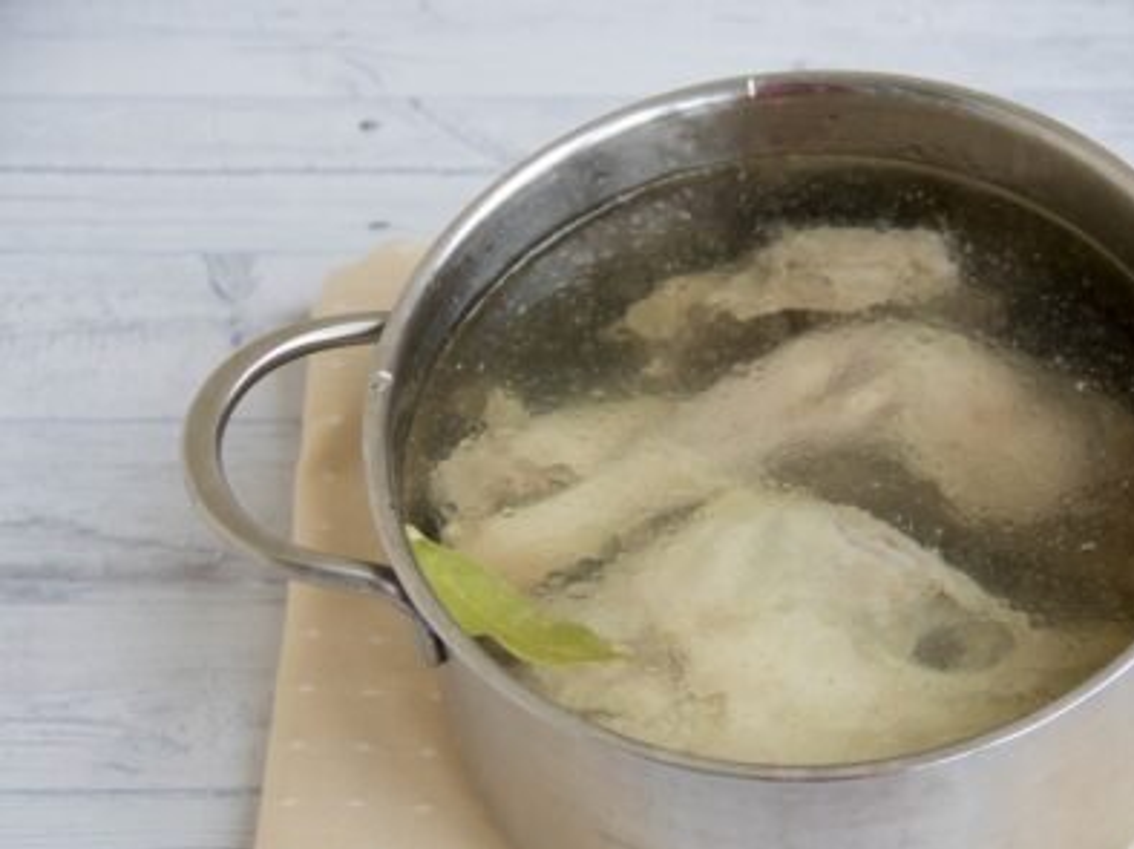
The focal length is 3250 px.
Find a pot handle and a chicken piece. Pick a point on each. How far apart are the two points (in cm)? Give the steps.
Pot handle: at (223, 490), depth: about 72.9 cm
Chicken piece: at (818, 412), depth: about 78.3 cm
Difference across the image: about 13.5 cm
Depth difference = 78.3 - 72.9 = 5.4 cm
Total distance = sqrt(difference across the image^2 + depth difference^2) = sqrt(13.5^2 + 5.4^2) = 14.5 cm
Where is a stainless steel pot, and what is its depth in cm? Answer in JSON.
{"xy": [876, 815], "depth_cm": 69.7}
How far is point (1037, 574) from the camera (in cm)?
75.2
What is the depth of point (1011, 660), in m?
0.738
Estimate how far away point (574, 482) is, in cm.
77.1
